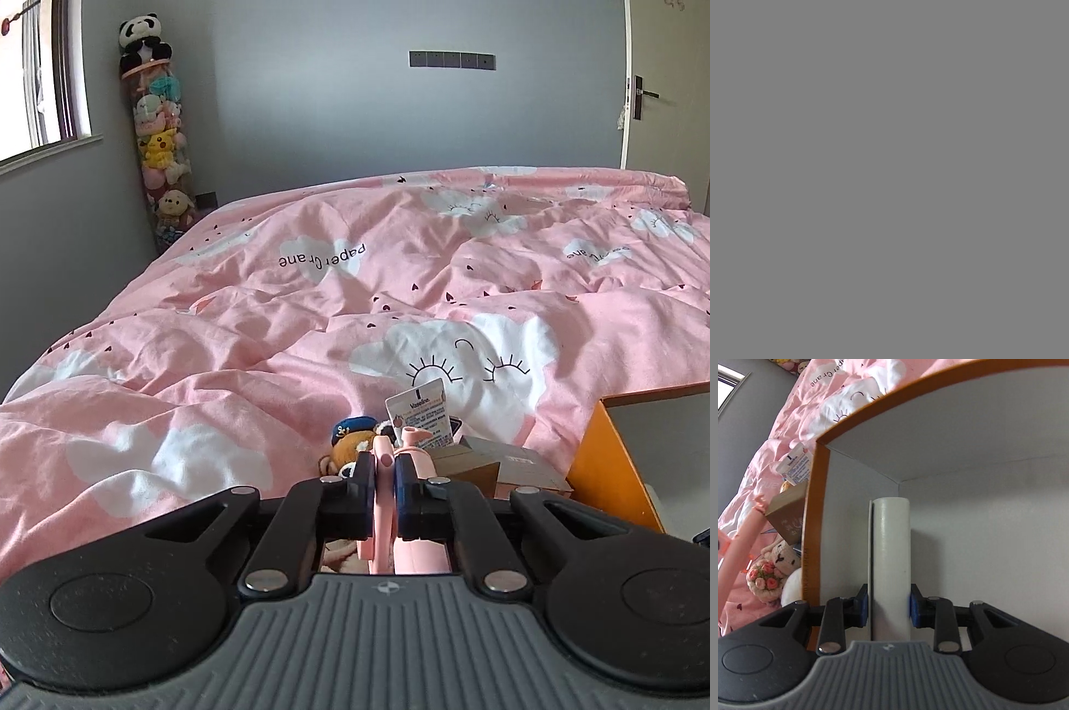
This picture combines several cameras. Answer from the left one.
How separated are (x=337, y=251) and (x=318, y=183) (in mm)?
1466

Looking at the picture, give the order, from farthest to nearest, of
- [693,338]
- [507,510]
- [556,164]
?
[556,164] → [693,338] → [507,510]

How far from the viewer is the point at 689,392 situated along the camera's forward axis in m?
0.24

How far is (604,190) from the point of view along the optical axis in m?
1.03

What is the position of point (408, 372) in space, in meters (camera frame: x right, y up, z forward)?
(0.058, -0.020, 0.441)

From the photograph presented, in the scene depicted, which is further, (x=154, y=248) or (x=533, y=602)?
(x=154, y=248)

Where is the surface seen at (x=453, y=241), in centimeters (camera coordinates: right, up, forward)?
(18.2, 21.3, 72.4)

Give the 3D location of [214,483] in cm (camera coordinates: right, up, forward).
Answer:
(-9.3, -8.3, 24.6)

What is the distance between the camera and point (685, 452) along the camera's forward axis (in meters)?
0.30

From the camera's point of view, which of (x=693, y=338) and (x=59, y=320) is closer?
(x=693, y=338)

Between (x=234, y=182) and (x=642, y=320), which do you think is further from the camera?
(x=234, y=182)

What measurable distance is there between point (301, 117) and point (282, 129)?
12.1cm

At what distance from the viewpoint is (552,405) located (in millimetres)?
371

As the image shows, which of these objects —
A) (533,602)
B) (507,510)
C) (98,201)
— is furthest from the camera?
(98,201)

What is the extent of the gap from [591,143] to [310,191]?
65.65 inches

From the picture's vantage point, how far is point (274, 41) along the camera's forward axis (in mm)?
1576

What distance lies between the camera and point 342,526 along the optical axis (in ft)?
0.31

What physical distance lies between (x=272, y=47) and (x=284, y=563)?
224.0cm

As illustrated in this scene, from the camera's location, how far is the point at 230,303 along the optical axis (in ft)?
1.99

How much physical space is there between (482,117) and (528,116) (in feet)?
0.83

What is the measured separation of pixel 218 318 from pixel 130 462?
1.107 feet

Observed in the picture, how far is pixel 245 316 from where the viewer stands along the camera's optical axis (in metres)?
0.55

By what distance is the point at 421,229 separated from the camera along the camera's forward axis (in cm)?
72.3
